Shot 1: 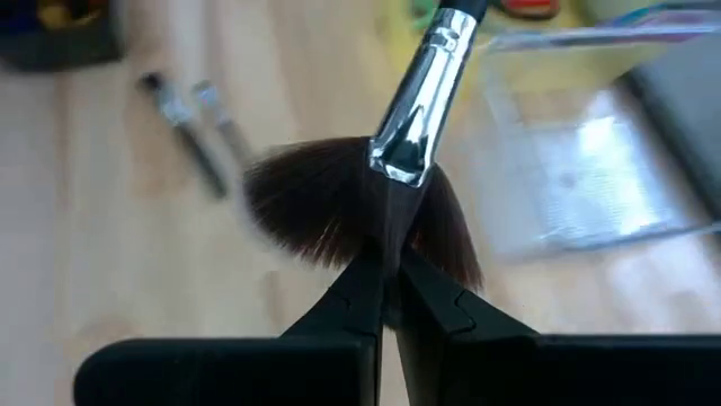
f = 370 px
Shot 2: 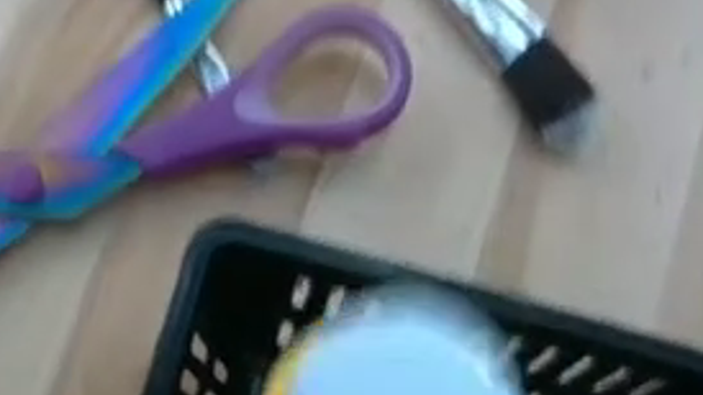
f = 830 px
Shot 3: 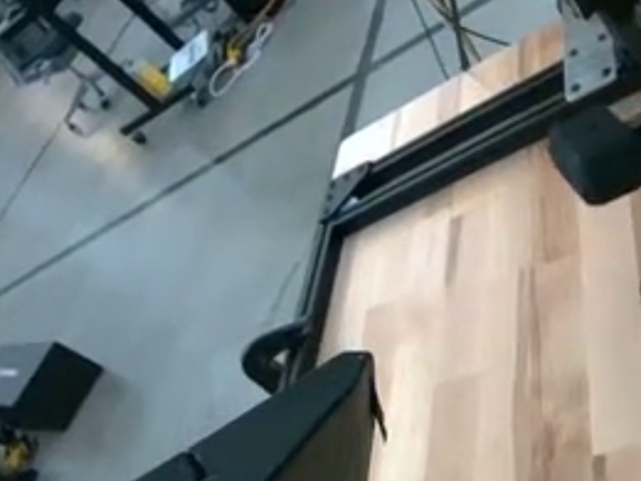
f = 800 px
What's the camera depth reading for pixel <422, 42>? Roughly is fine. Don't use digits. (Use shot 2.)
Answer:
Twenty-two centimetres
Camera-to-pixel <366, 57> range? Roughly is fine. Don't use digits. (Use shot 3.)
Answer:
Three hundred fifty-four centimetres
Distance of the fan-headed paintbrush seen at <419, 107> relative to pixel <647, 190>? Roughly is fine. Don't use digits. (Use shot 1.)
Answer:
Thirty-five centimetres
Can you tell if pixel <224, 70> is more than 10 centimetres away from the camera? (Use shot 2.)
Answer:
Yes
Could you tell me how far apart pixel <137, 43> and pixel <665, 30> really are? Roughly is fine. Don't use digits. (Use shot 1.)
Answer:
Forty-seven centimetres
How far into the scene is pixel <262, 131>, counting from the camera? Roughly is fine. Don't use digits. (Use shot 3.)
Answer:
Three hundred eighty-five centimetres
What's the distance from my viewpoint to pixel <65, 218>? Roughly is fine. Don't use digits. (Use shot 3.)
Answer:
Four hundred ninety-eight centimetres
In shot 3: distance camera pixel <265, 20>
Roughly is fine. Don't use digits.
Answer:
Four hundred ninety-one centimetres
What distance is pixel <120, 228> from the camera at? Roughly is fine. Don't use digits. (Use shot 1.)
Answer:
Twenty-seven centimetres
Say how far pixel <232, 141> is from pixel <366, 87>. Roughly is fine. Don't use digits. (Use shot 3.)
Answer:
Ninety-four centimetres
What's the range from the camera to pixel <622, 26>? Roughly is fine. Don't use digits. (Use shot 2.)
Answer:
Twenty-three centimetres
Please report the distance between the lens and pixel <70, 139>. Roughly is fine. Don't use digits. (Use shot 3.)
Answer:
Five hundred eighty-two centimetres
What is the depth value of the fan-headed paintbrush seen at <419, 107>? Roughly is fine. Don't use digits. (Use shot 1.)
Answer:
Ten centimetres
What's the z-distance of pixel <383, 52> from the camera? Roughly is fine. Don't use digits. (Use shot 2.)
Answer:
Twenty-one centimetres
